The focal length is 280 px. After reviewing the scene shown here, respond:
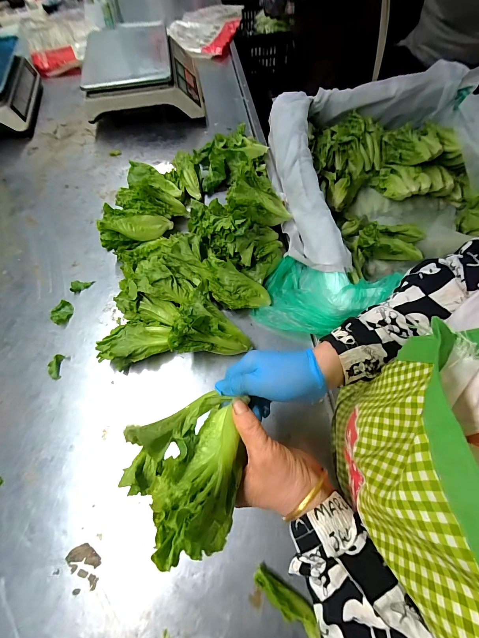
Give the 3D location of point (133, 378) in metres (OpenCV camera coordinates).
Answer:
(-0.184, 0.103, 0.480)

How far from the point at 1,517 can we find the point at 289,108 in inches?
35.58

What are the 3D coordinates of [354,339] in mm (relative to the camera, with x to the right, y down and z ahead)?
(120, 21, 290)

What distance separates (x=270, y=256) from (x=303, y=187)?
14.2cm

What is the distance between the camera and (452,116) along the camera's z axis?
63.8cm

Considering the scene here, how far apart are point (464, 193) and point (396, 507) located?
2.321 ft

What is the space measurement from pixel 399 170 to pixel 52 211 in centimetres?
81.5

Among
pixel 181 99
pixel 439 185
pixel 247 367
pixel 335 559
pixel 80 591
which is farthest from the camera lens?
pixel 181 99

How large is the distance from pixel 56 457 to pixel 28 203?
604 mm

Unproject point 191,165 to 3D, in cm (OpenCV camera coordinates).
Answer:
(-11.4, -36.0, 64.8)

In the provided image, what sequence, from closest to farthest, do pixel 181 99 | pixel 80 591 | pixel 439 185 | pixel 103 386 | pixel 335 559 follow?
pixel 335 559
pixel 80 591
pixel 103 386
pixel 439 185
pixel 181 99

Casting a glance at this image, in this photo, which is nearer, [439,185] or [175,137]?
[439,185]

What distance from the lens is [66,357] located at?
1.581ft

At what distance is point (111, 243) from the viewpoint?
0.541 m

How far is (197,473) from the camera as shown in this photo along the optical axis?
0.236 meters

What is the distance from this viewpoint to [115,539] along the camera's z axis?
365 mm

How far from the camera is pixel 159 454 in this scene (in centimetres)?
25.5

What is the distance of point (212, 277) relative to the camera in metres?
0.478

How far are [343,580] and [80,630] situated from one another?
0.337m

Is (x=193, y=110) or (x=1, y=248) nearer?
(x=1, y=248)

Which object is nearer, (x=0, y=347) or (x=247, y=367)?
(x=247, y=367)

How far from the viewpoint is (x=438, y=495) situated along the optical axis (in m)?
0.143

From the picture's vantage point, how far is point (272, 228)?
0.539 metres
